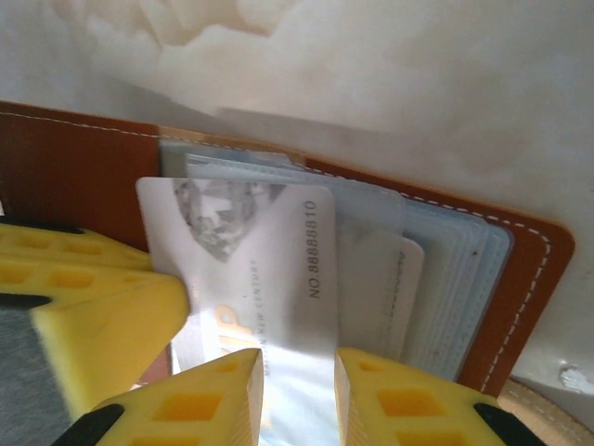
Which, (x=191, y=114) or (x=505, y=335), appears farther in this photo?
(x=191, y=114)

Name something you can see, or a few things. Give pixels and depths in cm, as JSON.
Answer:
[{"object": "pale credit card", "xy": [270, 252], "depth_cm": 8.9}]

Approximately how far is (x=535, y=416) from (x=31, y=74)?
7.41 inches

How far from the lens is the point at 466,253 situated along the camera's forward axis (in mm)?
75

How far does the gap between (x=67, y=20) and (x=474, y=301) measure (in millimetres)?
140

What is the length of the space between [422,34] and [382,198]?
32 mm

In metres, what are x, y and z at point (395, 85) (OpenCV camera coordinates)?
(0.020, -0.029, 0.075)

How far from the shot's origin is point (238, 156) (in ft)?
0.294

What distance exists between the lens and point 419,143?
7.7 centimetres

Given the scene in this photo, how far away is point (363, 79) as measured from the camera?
3.05 inches

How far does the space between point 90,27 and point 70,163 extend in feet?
0.136

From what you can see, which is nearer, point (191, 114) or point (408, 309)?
point (408, 309)

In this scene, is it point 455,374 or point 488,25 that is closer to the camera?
point 488,25

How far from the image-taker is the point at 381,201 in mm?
75

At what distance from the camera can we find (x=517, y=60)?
0.064 meters

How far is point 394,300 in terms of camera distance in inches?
3.23

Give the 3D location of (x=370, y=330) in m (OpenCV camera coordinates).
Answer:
(0.018, 0.025, 0.088)

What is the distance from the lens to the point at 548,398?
0.278ft
